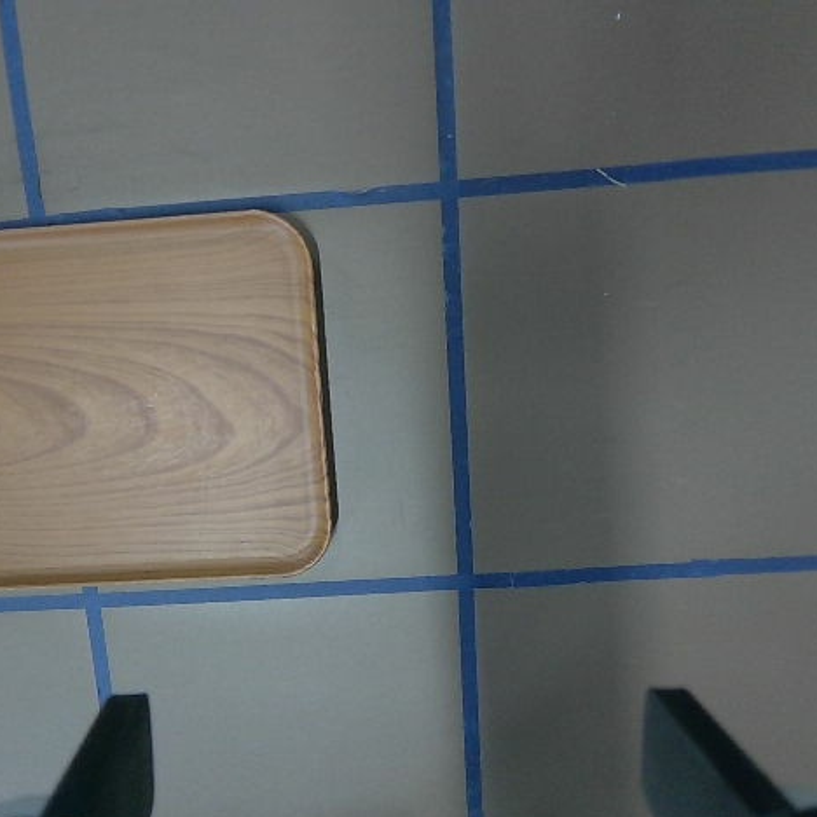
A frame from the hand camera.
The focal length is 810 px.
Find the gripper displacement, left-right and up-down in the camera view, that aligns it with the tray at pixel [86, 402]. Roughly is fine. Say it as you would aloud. left seventeen centimetres, up three centimetres
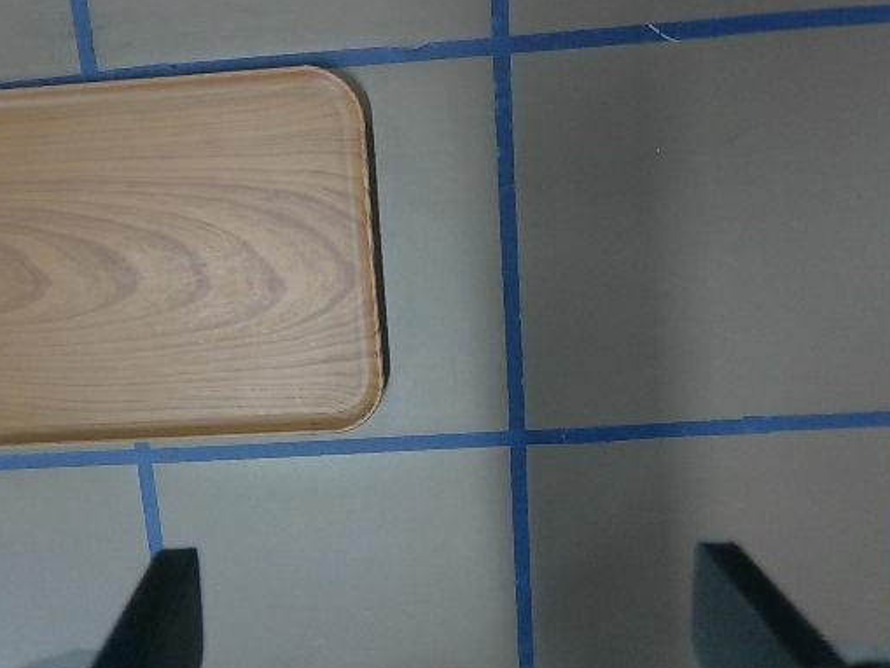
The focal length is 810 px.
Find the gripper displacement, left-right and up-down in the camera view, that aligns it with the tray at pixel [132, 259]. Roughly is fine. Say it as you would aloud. left seventeen centimetres, up three centimetres
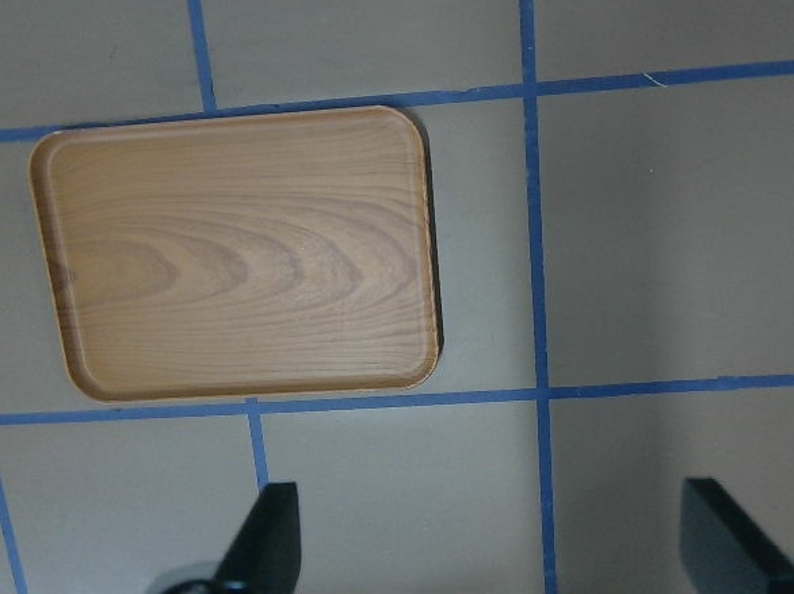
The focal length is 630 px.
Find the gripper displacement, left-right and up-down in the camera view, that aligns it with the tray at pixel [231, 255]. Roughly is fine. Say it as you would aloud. left eighteen centimetres, up three centimetres
